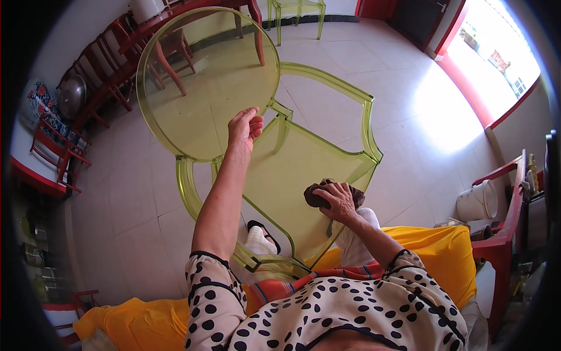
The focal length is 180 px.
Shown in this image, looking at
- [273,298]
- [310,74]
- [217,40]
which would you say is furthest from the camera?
[217,40]

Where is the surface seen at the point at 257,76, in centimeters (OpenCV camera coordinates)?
(-21.8, -76.9, 120.9)

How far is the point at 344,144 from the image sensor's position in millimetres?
1135

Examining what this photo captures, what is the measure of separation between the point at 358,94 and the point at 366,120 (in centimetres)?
9.3

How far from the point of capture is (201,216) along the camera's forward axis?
29.0 centimetres

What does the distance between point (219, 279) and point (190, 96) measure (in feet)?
5.122

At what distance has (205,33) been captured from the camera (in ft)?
4.726

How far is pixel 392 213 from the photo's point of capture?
98.1 centimetres

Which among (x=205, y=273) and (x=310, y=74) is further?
(x=310, y=74)

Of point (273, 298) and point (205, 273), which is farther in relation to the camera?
point (273, 298)

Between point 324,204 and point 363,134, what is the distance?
0.270m

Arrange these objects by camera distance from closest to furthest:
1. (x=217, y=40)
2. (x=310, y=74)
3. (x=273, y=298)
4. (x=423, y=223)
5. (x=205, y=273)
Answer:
(x=205, y=273), (x=273, y=298), (x=310, y=74), (x=423, y=223), (x=217, y=40)

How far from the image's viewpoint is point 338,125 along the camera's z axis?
3.856ft

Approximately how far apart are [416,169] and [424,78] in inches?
66.87

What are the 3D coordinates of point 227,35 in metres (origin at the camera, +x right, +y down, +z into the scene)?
(-0.684, -1.673, 1.536)

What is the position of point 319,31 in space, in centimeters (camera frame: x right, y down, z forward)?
(37.8, -162.3, 147.2)

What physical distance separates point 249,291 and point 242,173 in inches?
14.69

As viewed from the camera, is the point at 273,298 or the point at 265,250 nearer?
the point at 273,298

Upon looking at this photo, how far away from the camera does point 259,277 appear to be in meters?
0.457

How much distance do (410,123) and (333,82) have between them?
1.256m

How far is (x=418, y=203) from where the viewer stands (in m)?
1.021

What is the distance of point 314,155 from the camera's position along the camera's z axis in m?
1.097

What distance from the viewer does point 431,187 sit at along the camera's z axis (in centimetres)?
106.5
